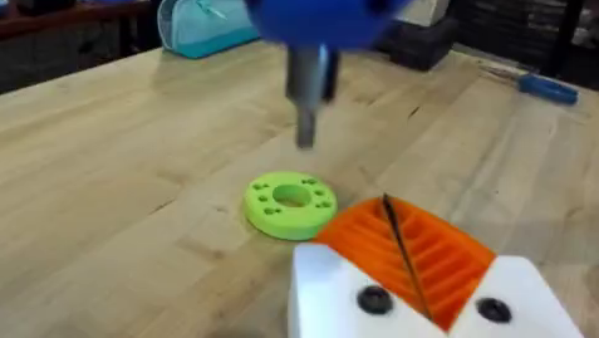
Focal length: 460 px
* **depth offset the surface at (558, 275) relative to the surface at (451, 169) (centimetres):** -13
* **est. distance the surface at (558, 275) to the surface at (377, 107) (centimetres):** 32
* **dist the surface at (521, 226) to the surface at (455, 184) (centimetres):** 8
